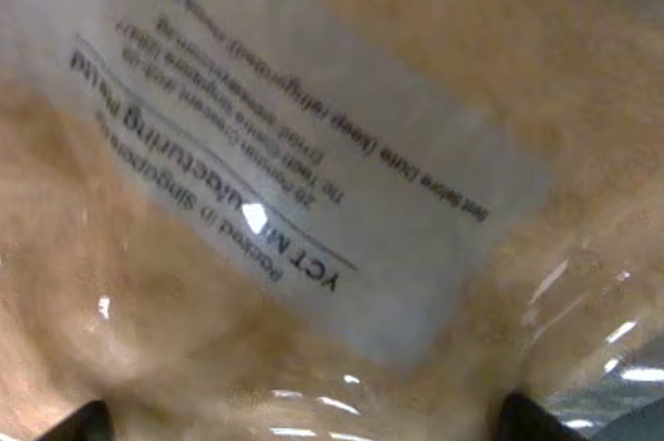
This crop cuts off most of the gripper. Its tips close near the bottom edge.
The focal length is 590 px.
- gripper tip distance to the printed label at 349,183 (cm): 4.6
